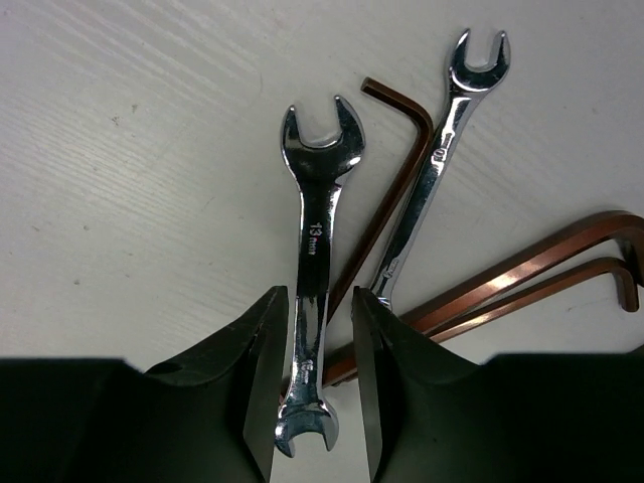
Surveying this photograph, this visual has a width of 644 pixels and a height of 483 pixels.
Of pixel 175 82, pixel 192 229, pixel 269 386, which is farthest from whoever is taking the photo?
pixel 192 229

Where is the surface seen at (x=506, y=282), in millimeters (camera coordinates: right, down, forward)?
(78, 18, 163)

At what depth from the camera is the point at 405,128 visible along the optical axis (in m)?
0.138

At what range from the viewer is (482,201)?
153 millimetres

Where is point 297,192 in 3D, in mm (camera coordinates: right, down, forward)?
(-8, -17, 146)

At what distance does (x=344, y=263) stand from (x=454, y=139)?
62mm

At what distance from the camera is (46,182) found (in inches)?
5.36

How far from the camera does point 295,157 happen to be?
0.137m

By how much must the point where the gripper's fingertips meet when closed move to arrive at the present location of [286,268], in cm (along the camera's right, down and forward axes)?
(-1.3, -0.9, 1.0)

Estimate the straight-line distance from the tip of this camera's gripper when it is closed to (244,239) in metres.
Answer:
0.035

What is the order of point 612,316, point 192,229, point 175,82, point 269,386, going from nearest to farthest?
point 269,386 → point 175,82 → point 192,229 → point 612,316

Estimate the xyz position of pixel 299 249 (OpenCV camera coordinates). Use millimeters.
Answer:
(-7, 3, 150)

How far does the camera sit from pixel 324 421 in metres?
0.175

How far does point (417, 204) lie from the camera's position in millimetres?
149

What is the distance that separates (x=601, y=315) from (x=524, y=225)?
2.72 inches

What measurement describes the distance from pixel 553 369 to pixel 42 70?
0.151 meters

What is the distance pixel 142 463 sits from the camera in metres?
0.038

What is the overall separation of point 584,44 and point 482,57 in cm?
3.5

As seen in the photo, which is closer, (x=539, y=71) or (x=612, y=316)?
(x=539, y=71)

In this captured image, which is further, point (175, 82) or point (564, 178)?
point (564, 178)

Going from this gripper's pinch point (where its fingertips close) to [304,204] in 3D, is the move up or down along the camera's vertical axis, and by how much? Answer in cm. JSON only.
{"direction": "up", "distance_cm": 3.3}

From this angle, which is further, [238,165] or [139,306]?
[139,306]

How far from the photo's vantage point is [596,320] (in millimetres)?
186

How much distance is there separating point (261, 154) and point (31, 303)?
11.1cm

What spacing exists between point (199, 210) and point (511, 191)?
0.119 metres

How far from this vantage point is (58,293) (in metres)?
0.155

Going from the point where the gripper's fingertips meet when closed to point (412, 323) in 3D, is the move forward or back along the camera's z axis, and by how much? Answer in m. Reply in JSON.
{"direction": "forward", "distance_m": 0.023}
